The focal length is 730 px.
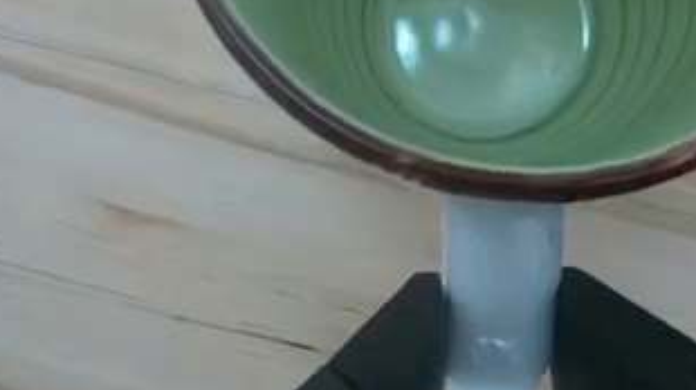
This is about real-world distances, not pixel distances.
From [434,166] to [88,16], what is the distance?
146 mm

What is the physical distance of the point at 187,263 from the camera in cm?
18.9

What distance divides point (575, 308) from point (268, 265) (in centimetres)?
10.8

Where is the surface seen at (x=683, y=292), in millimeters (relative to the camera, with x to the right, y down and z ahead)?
(83, 24, 173)

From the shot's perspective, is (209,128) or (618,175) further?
(209,128)

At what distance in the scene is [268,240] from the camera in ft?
0.612

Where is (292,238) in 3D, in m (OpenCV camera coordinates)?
(-0.013, 0.011, 0.186)

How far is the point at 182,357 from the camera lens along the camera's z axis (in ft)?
0.620

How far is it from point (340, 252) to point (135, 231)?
5.2cm

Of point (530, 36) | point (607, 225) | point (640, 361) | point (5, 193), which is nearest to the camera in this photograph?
point (640, 361)

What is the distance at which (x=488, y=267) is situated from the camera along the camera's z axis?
0.318 ft

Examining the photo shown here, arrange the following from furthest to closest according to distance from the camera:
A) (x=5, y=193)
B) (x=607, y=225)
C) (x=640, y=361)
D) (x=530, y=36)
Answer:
(x=5, y=193) → (x=607, y=225) → (x=530, y=36) → (x=640, y=361)

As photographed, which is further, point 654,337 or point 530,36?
point 530,36

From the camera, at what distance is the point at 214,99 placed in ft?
0.621

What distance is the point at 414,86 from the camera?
0.155 meters

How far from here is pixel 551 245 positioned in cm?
9.7

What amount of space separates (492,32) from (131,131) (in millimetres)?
97

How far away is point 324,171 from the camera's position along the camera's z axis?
0.607 ft

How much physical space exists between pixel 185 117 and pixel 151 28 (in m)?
0.025

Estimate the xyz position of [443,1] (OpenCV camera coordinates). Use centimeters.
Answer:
(2.0, -4.1, 15.1)

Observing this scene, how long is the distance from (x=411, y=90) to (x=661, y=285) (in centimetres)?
8.0

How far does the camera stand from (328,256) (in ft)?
0.605

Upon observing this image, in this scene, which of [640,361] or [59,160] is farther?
[59,160]
